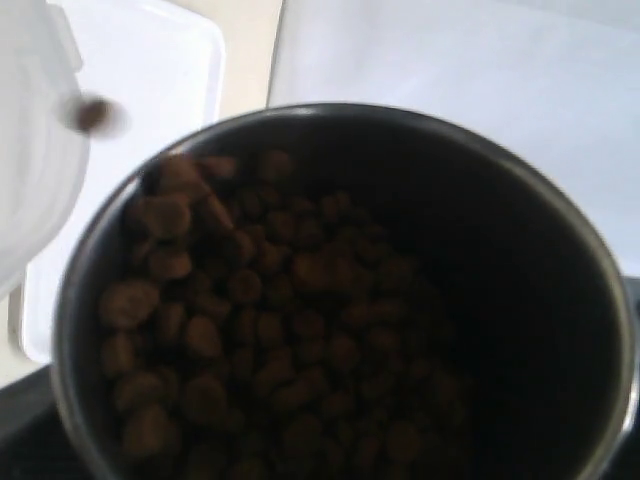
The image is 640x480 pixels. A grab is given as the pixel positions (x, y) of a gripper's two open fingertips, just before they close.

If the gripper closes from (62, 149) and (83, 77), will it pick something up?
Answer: Yes

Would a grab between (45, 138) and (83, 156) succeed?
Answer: No

